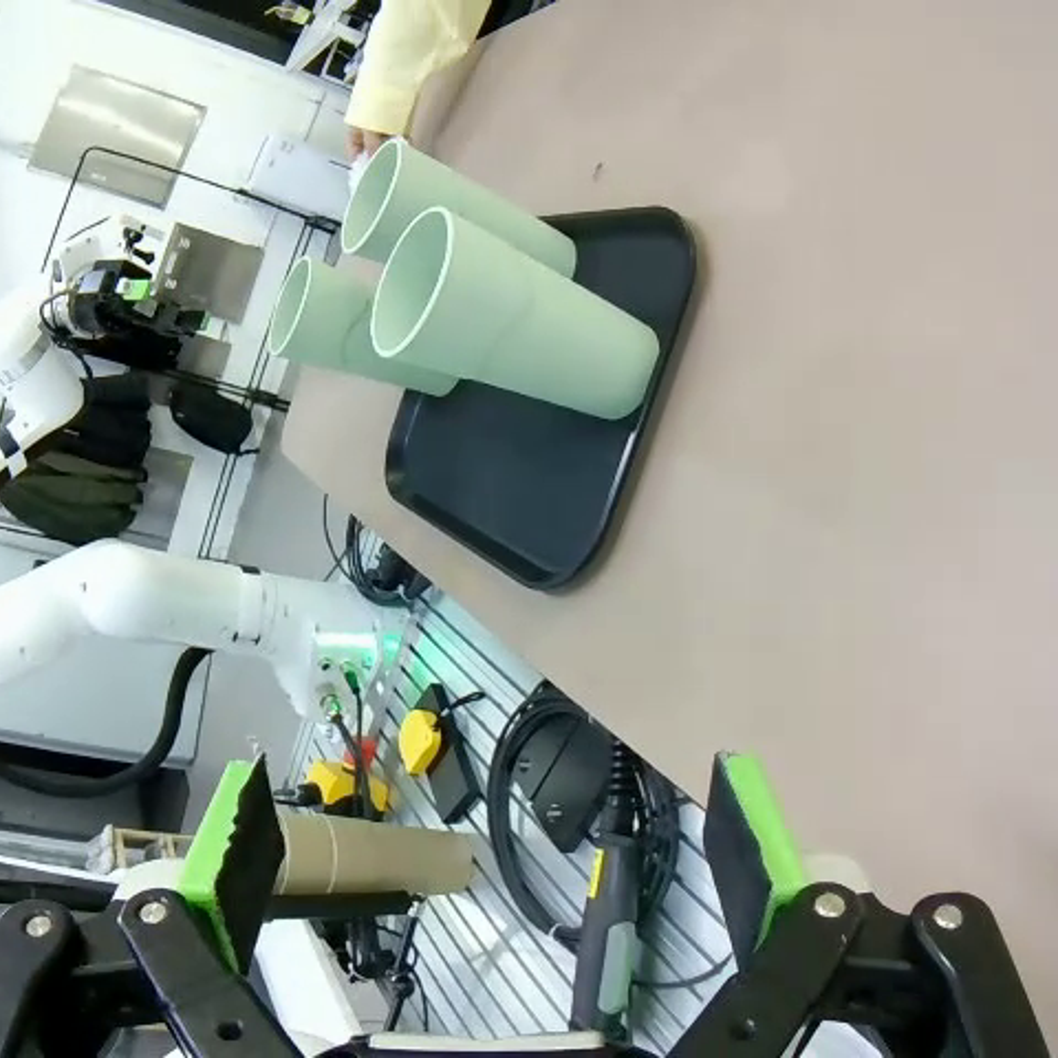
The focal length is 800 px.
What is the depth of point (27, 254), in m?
3.510
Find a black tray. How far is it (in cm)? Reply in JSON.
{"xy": [519, 474], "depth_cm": 57.3}
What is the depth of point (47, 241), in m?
3.532
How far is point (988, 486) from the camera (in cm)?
28.0
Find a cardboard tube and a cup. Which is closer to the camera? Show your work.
Cardboard tube: at (338, 854), depth ≈ 68.9 cm
Cup: at (470, 307), depth ≈ 39.1 cm
Depths: 39.1 < 68.9
Closer: cup
